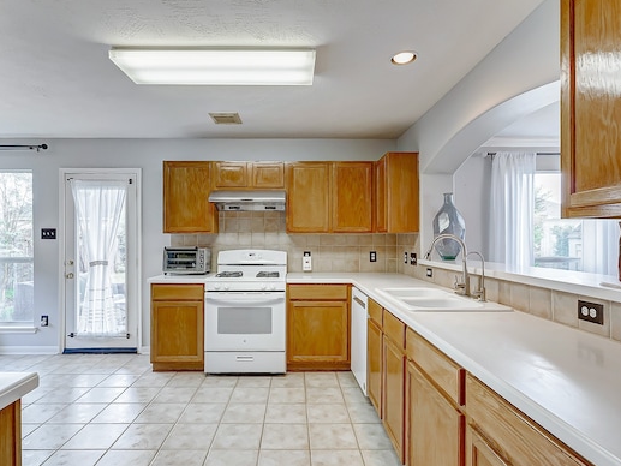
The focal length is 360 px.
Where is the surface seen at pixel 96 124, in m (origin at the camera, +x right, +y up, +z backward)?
(-2.11, 1.07, -3.43)

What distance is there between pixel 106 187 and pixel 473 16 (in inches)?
151

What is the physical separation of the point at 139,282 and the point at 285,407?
7.34 feet

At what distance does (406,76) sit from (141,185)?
9.90 feet

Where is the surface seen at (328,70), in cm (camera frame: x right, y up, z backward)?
(11, 106, -233)

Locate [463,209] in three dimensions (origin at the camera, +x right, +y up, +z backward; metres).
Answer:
(1.86, 0.29, -4.51)

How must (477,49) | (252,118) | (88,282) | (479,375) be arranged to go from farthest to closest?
(88,282) > (252,118) > (477,49) > (479,375)

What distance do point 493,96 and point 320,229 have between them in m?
2.02

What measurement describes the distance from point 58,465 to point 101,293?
7.21 ft

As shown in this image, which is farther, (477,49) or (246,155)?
(246,155)

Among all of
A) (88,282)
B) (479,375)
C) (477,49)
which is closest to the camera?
(479,375)

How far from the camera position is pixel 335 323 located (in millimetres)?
3479

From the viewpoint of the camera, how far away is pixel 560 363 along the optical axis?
115 centimetres

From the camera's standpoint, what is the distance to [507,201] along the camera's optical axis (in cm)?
436

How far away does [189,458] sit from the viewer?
2103 mm

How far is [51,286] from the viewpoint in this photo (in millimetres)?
3930

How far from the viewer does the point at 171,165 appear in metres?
3.65

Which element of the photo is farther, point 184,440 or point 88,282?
point 88,282

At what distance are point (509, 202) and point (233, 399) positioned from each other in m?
3.74

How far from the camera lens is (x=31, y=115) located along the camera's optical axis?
10.4 ft

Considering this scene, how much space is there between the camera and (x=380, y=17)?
1.78 m

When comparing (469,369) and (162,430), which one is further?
(162,430)

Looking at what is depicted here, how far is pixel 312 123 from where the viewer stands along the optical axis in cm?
347
